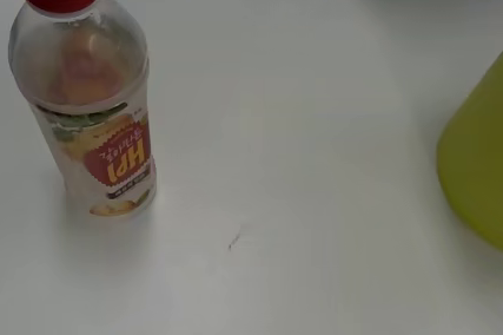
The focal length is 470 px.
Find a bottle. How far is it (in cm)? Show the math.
Position in the image: (84, 76)
Edge pixels: (21, 92), (144, 34)
Apparent size = √((144 − 21)² + (92 − 34)²) = 136 px
Physical size ≈ 6.4 cm
Distance = focal length × physical size / apparent size = 470 × 6.4 / 136 = 22.1 cm
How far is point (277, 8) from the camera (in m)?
0.45
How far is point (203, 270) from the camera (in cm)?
34.0
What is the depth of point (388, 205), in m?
0.38
